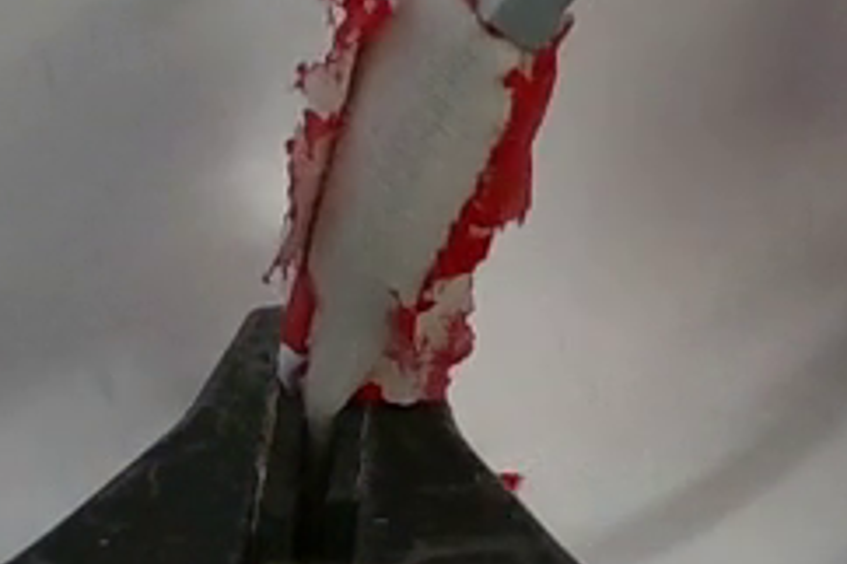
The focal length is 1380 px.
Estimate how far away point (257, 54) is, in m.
0.188
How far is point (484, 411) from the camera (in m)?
0.213
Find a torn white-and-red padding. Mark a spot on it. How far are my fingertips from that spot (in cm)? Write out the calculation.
Where the fingertips would meet: at (344, 350), depth ≈ 14.9 cm
Torn white-and-red padding: at (425, 110), depth ≈ 10.8 cm
Ahead = object depth - fingertip depth = 10.8 - 14.9 = -4.1 cm
Right of the fingertips ≈ 0.8 cm
Down from the fingertips ≈ -2.3 cm
Straight-line distance = √(ahead² + right² + down²) = √((-4.1)² + 0.8² + (-2.3)²) = 4.8 cm
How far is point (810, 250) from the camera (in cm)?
22.4
